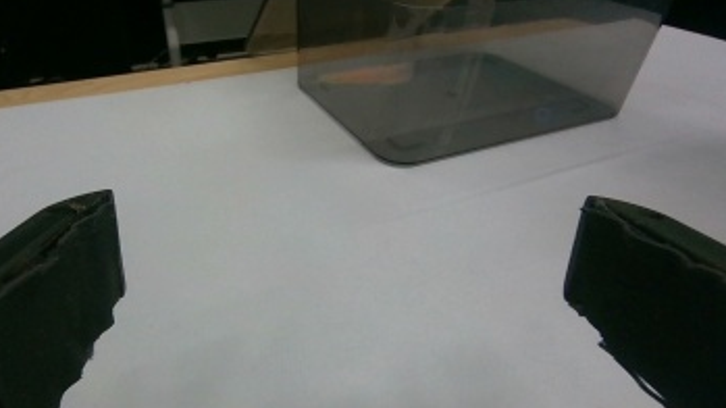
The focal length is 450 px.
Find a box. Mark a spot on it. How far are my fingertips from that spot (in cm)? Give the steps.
Where the fingertips would meet: pixel (340, 224), depth: about 11.4 cm
Box: pixel (487, 59), depth: about 26.7 cm
Forward = object depth - fingertip depth = 26.7 - 11.4 = 15.3 cm
Right of the fingertips: about 10.1 cm
Down from the fingertips: about -8.7 cm
Straight-line distance = sqrt(forward^2 + right^2 + down^2) = sqrt(15.3^2 + 10.1^2 + (-8.7)^2) = 20.3 cm
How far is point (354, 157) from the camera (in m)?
0.304
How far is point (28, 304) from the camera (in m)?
0.062
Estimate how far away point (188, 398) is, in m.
0.166
